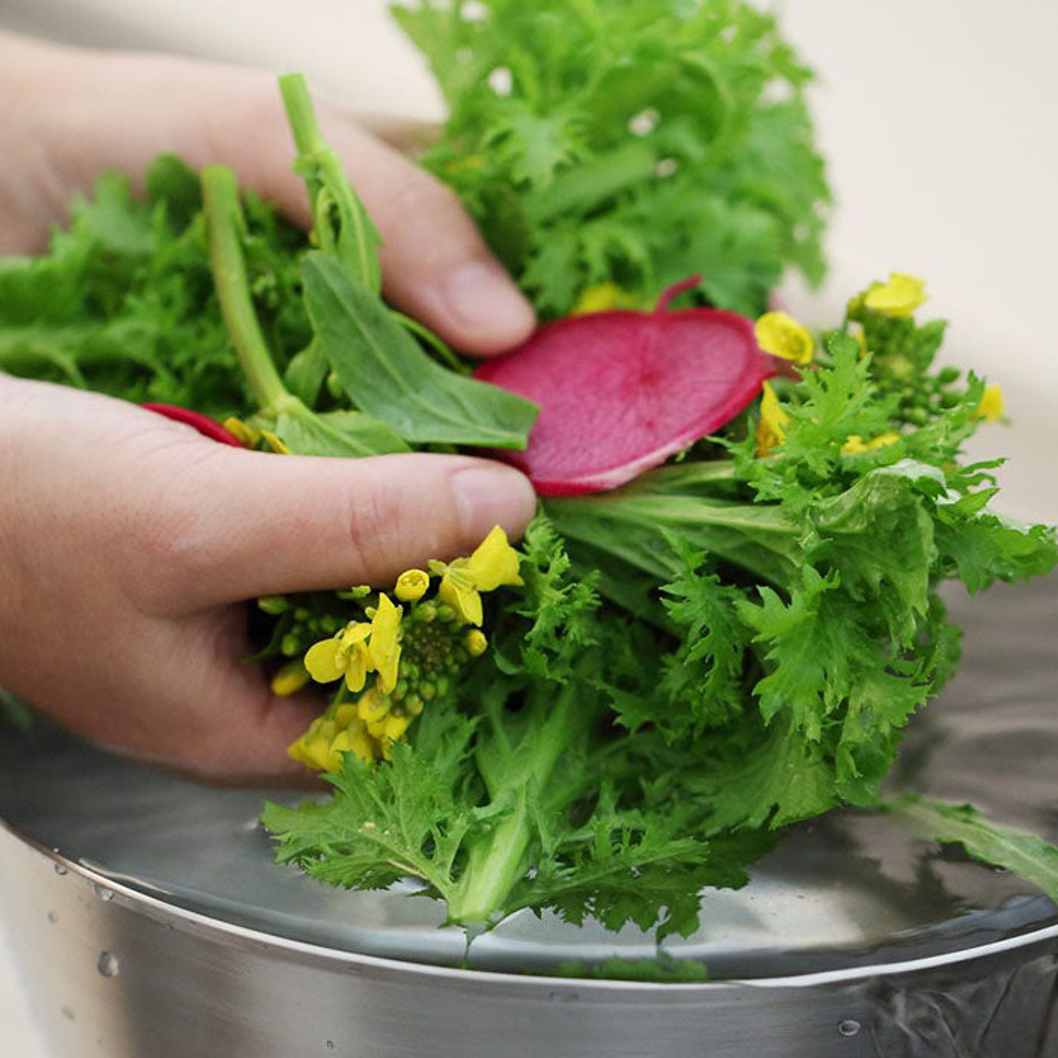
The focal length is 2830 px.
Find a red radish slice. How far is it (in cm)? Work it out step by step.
Position in the image: (629, 389)
Edge pixels: (502, 451), (758, 345)
Apparent size = sqrt((758 - 502)**2 + (451 - 345)**2) = 277 px
Actual size ~ 4.5 cm
Distance = focal length * actual size / apparent size = 2830 * 4.5 / 277 = 46.0 cm
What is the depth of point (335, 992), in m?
0.408
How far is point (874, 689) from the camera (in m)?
0.403
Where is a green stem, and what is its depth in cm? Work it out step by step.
Position in the image: (238, 287)
Edge pixels: (208, 168), (267, 410)
Apparent size = sqrt((267 - 208)**2 + (410 - 168)**2) = 249 px
Actual size ~ 4.2 cm
Distance = focal length * actual size / apparent size = 2830 * 4.2 / 249 = 47.7 cm
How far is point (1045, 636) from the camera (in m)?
0.505
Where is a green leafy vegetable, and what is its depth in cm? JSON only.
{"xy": [1019, 858], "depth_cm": 42.0}
